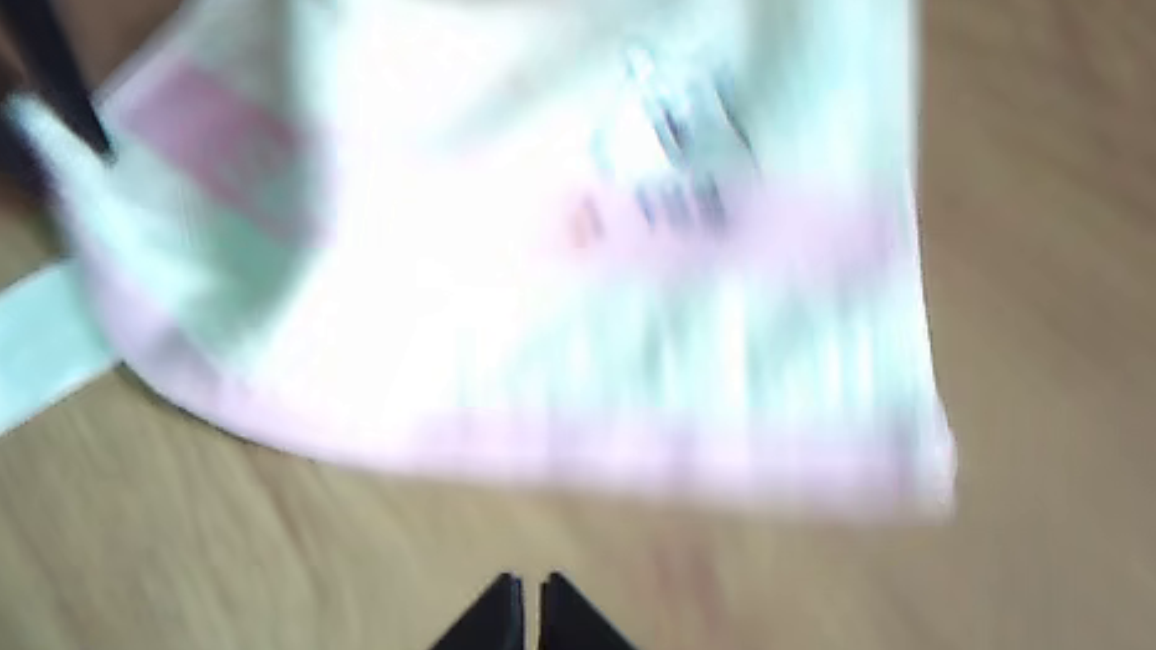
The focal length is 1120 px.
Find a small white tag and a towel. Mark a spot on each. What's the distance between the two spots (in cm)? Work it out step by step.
Small white tag: pixel (26, 348), depth ≈ 23.7 cm
Towel: pixel (509, 179), depth ≈ 24.2 cm
Gap in the image plane ≈ 10.8 cm
Depth gap = 24.2 - 23.7 = 0.5 cm
Distance = √(gap in the image plane² + depth gap²) = √(10.8² + 0.5²) = 10.8 cm
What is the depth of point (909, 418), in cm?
21.2
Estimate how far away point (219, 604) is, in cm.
21.1
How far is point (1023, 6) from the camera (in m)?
0.25
